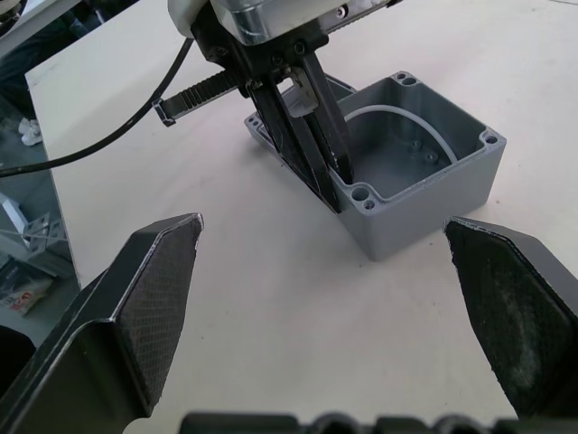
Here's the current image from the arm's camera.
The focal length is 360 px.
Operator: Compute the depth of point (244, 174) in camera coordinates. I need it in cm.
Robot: 25.6
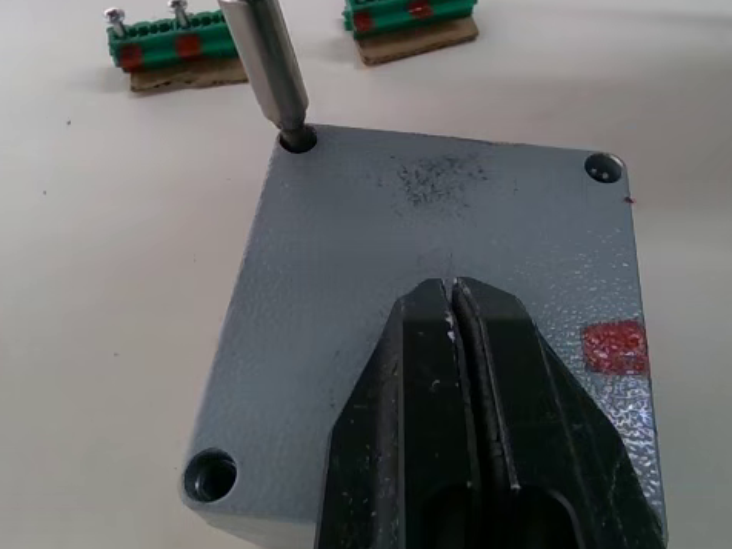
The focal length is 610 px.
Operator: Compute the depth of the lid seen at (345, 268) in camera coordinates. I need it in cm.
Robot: 10.3
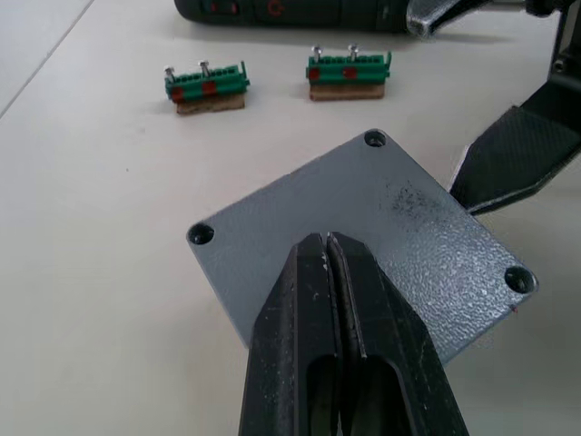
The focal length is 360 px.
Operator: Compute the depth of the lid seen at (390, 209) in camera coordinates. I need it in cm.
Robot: 11.1
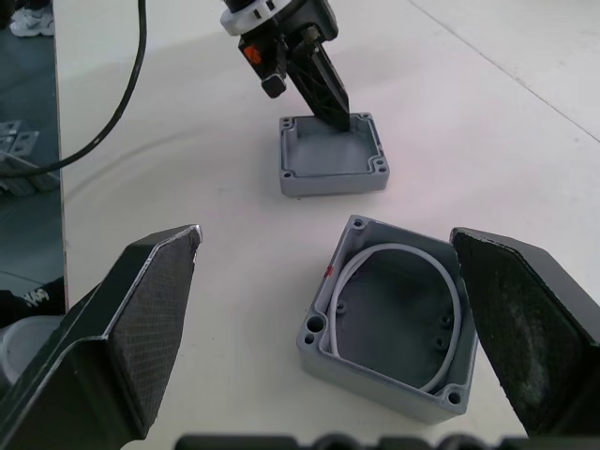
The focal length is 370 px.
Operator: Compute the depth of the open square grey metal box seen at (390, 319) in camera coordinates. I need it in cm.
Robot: 18.4
